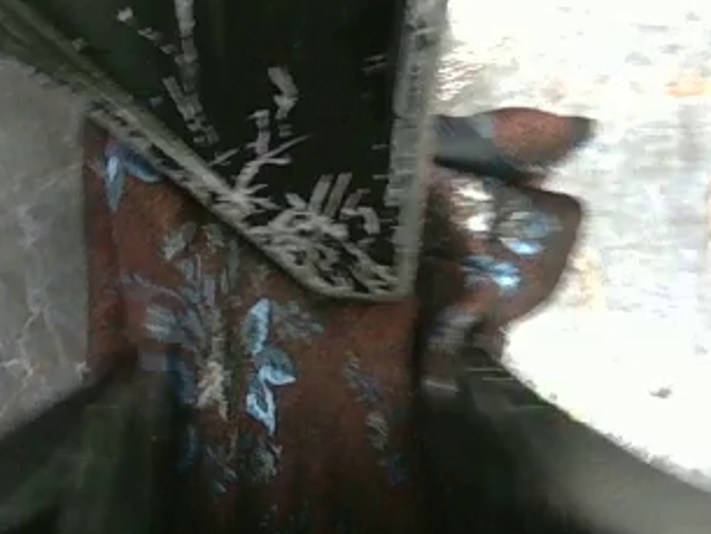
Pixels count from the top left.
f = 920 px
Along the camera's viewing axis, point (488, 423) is 9.8 centimeters out.
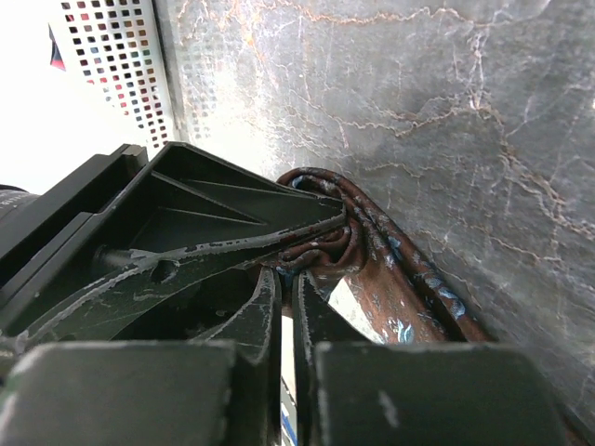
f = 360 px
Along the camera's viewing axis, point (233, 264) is 13.2 centimeters out.
